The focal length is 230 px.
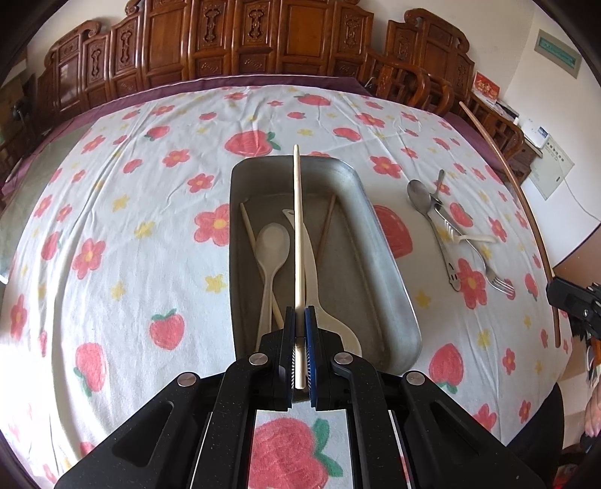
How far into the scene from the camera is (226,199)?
24.7 cm

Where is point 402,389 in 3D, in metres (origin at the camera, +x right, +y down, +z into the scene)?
(0.035, 0.045, 0.063)

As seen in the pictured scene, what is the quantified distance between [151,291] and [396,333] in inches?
8.55

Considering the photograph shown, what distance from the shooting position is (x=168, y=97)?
0.410 metres

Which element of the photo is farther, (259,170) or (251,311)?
(259,170)

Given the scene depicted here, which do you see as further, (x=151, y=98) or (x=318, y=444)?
(x=151, y=98)

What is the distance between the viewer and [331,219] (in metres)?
0.247

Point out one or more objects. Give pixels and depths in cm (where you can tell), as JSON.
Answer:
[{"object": "pale chopstick", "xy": [298, 226]}, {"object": "white cloth", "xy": [132, 226], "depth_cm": 21.3}, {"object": "pale spoon", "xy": [272, 245], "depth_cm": 20.2}, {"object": "metal tray", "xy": [391, 271], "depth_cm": 16.9}]

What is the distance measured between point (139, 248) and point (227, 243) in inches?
3.88

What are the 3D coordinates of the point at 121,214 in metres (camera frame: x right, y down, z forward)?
(-0.220, -0.051, 0.219)

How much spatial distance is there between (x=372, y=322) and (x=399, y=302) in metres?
0.043

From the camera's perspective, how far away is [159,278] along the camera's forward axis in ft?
0.617

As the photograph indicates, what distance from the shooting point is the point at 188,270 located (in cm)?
19.7

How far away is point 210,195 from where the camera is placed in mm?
248

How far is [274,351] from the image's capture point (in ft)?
0.291

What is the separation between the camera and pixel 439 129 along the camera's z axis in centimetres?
49.7

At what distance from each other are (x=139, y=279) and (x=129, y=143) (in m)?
0.299

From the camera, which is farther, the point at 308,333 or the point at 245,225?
the point at 245,225
